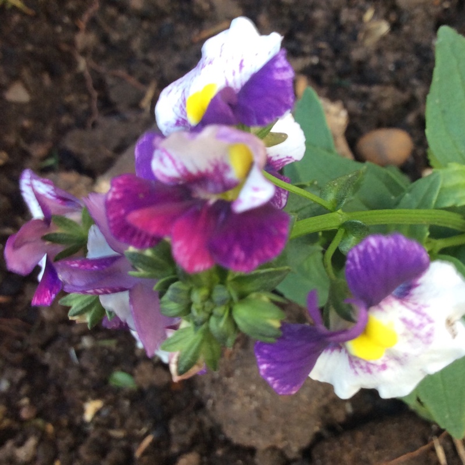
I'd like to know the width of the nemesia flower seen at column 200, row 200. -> 19 mm
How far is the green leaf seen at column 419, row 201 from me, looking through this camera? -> 122 mm
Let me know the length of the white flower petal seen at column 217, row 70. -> 18 mm
